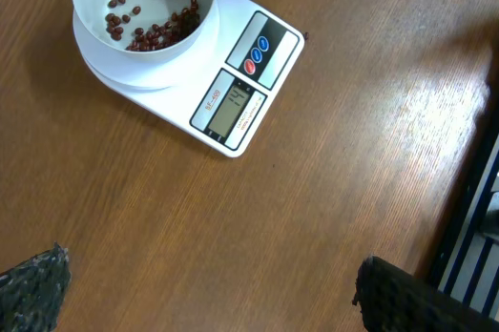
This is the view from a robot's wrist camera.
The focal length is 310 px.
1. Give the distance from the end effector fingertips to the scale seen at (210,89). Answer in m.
0.24 m
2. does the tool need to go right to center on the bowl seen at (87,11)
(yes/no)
No
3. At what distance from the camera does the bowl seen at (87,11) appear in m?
0.27 m
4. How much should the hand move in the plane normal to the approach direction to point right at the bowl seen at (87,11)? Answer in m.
0.11 m left, 0.07 m up
